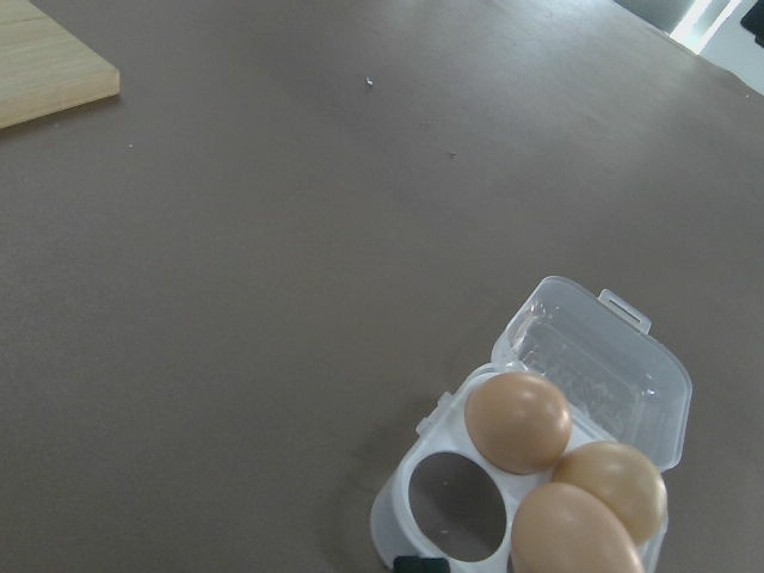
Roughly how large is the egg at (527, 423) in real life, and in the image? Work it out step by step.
Physical size ≈ 4.2 cm
Edge pixels: (466, 423), (571, 423)
Size in the image = 571 - 466 = 105 px
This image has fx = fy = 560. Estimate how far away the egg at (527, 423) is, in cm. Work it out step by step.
Distance = focal length × physical size / size in the image = 560 × 4.2 / 105 = 22.4 cm
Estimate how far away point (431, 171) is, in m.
0.42
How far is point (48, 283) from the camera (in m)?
0.25
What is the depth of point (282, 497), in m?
0.22
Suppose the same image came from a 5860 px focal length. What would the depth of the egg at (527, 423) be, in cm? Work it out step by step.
Distance = focal length × physical size / size in the image = 5860 × 4.2 / 105 = 234.4 cm
